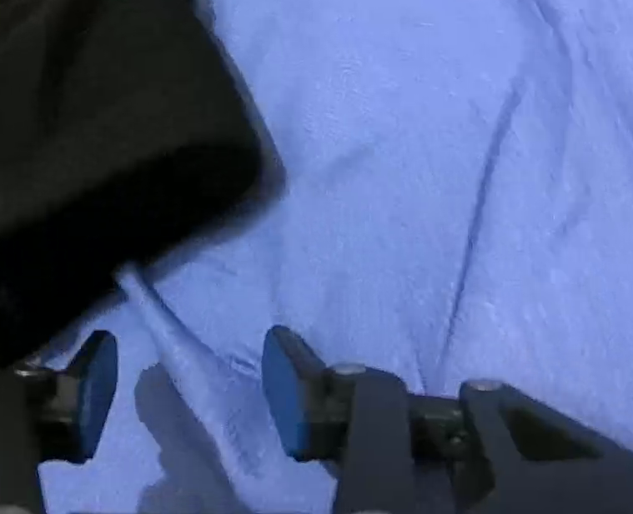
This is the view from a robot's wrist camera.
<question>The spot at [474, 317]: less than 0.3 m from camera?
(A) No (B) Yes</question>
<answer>B</answer>
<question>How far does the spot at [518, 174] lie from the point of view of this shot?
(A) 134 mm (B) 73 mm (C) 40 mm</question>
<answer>A</answer>
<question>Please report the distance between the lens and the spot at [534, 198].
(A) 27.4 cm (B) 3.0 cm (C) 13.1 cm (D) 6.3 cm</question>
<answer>C</answer>
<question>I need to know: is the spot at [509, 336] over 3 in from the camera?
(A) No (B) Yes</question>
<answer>B</answer>
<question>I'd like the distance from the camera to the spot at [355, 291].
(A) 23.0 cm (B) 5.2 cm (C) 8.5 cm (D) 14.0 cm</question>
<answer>D</answer>
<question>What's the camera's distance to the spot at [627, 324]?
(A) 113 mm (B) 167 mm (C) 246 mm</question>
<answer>A</answer>
